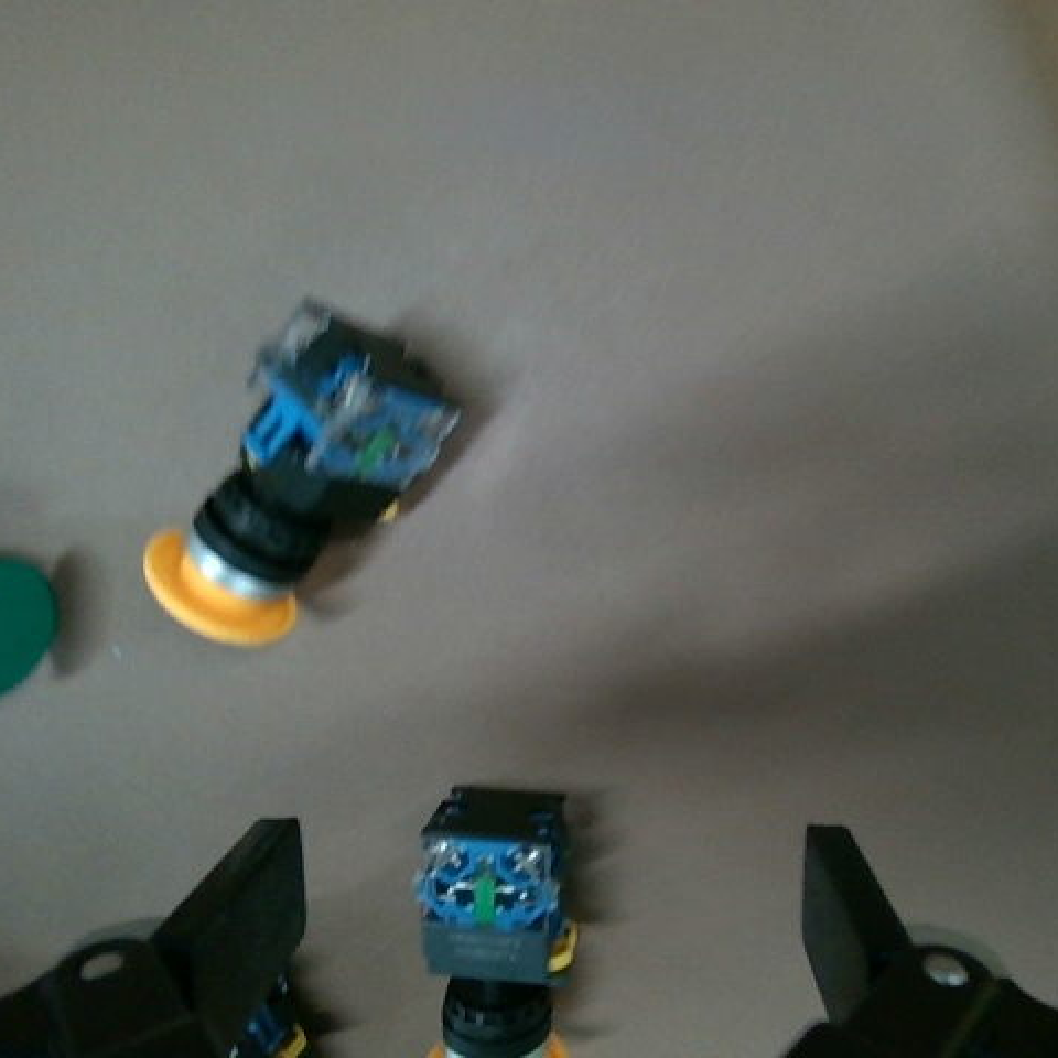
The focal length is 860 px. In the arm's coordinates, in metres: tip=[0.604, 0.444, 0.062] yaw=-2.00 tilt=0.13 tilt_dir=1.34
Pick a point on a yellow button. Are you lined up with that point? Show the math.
Yellow button: pixel (494, 904)
Going straight down, the gripper lands at: (605, 720)
Offset right in the image ≈ -0.025 m
Offset up in the image ≈ -0.038 m
Image right, in the arm's axes = (cos(yaw), sin(yaw)) = (cos(-2.00), sin(-2.00)) = (-0.416, -0.909)
Image up, in the arm's axes = (-sin(yaw), cos(yaw)) = (0.909, -0.416)
Move = offset right · image right + offset up · image up = -0.025 · (-0.416, -0.909) + (-0.038) · (0.909, -0.416) = (-0.024, 0.039) m
Goal = tip + move = (0.604, 0.444) + (-0.024, 0.039) = (0.580, 0.483) m
Length of the move = √((-0.024)² + 0.039²) = 0.046 m
Lined up (within 0.02 m)? 0.046 ≥ 0.02, so no
